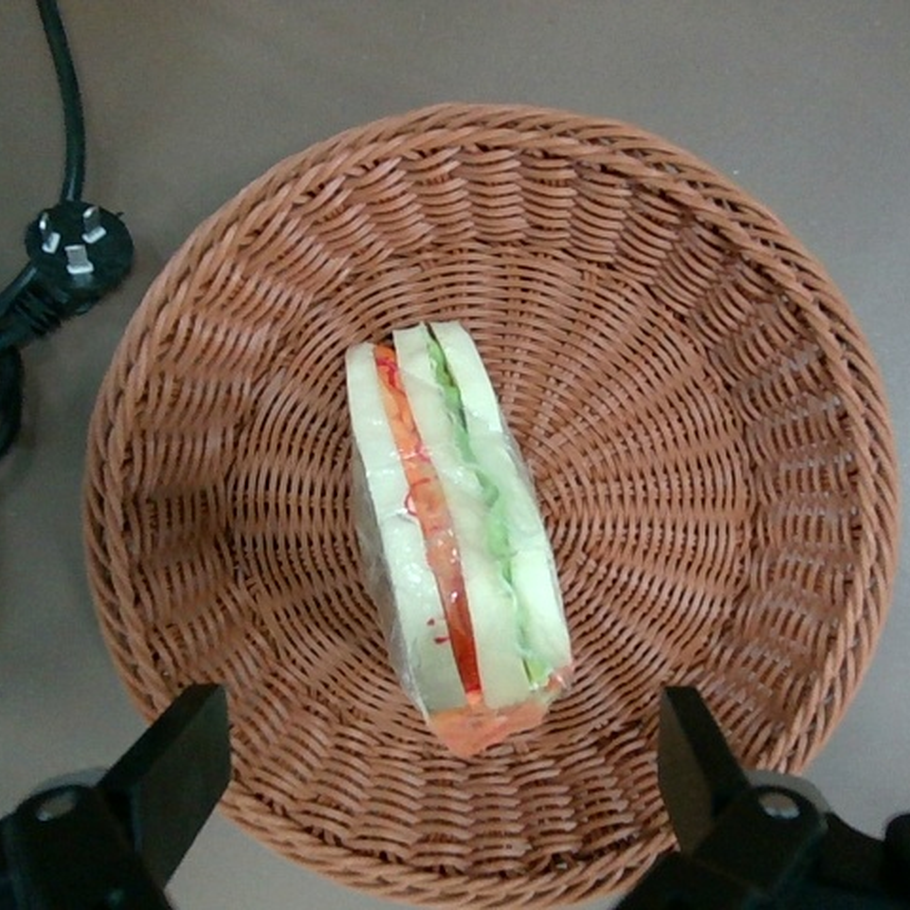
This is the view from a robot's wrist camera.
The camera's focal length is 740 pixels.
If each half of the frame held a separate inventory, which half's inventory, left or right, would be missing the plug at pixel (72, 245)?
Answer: right
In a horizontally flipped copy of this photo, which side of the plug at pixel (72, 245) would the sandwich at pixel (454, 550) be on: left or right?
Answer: left
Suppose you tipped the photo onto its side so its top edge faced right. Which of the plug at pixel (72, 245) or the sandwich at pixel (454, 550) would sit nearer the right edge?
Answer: the plug
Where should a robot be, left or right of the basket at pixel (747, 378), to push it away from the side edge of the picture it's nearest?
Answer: right
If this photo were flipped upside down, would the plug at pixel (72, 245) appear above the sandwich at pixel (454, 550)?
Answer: no
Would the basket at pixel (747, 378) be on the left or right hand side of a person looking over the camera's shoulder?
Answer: right
